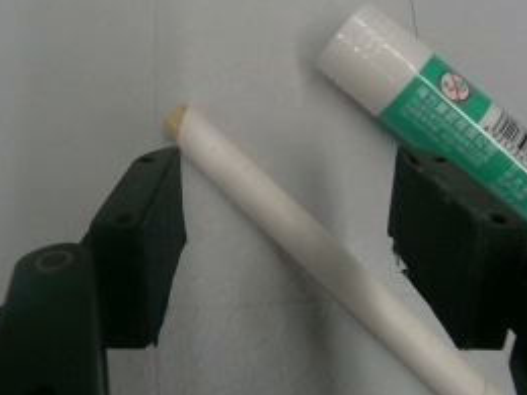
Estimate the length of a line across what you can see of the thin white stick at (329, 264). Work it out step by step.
Physical span ≈ 1.3 cm
Endpoints: (316, 279), (346, 246)
Span in the image = √((346 − 316)² + (279 − 246)²) = 45 px
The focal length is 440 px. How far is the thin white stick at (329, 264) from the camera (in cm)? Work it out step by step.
Depth = focal length × physical span / span in the image = 440 × 1.3 / 45 = 12.7 cm
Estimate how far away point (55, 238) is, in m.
0.138
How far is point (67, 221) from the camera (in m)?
0.139
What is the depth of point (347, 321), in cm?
13.6
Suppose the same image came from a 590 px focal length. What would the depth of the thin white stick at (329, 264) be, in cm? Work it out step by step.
Depth = focal length × physical span / span in the image = 590 × 1.3 / 45 = 17.0 cm
